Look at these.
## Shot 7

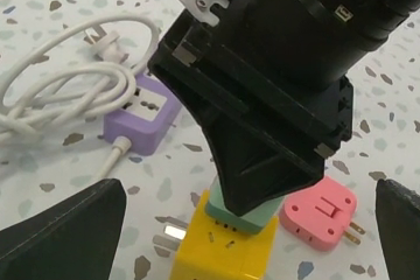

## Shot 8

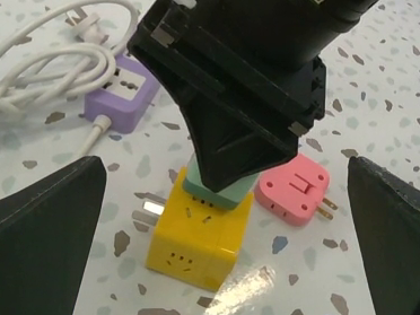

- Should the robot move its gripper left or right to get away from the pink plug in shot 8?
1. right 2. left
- 2.
